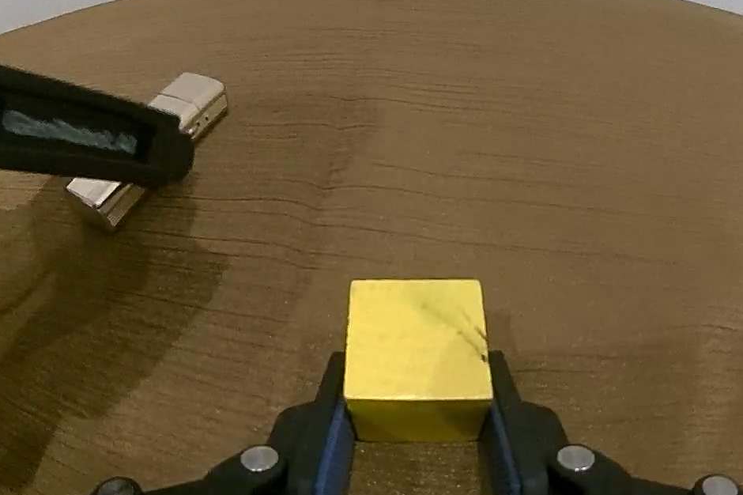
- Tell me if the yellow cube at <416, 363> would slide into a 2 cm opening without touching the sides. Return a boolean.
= False
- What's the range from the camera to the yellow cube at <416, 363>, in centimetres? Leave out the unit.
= 10.2
